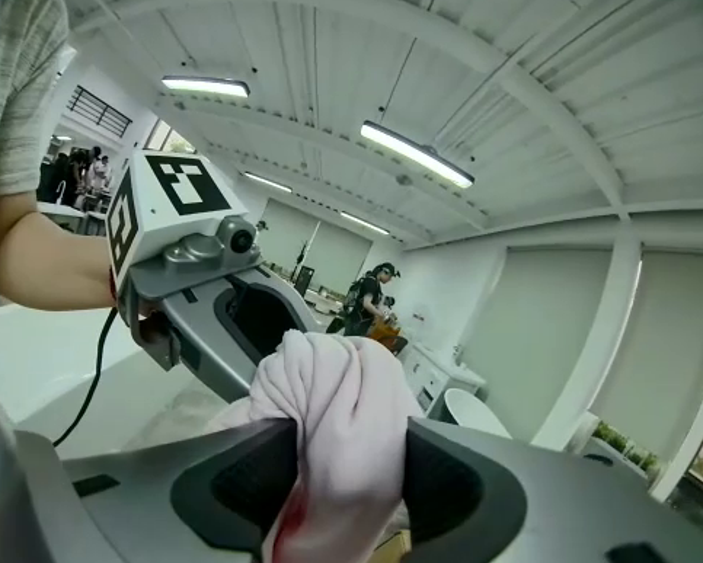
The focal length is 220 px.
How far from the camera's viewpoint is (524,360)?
179.0cm

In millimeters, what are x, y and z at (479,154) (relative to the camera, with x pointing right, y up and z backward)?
(1252, 1283, -1883)

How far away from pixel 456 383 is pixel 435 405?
0.31m

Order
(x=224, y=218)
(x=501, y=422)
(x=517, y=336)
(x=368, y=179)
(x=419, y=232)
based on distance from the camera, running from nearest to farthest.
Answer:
(x=224, y=218) < (x=501, y=422) < (x=517, y=336) < (x=368, y=179) < (x=419, y=232)

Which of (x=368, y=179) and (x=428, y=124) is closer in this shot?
(x=428, y=124)

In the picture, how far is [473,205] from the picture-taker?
281.9cm

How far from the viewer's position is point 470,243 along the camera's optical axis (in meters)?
3.45

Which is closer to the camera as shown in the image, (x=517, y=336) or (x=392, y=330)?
(x=517, y=336)

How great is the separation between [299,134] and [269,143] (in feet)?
3.88

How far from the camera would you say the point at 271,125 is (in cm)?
252.7

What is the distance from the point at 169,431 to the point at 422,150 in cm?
284.4

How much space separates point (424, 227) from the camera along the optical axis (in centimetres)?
448.9

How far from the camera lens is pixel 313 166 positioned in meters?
3.77

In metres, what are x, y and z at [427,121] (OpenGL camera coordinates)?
(0.694, 1.507, -1.793)

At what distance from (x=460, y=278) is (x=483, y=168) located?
176.6 cm

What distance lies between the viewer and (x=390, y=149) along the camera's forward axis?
248.3 cm

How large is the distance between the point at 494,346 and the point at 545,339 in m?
0.64

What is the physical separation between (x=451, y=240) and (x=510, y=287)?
1658 mm

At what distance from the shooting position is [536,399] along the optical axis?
4.789ft

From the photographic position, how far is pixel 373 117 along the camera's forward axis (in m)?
2.03

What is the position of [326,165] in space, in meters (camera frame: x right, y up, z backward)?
(-0.413, 1.993, -3.566)

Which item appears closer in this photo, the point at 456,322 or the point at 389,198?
the point at 456,322

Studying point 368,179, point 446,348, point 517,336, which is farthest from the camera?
point 368,179
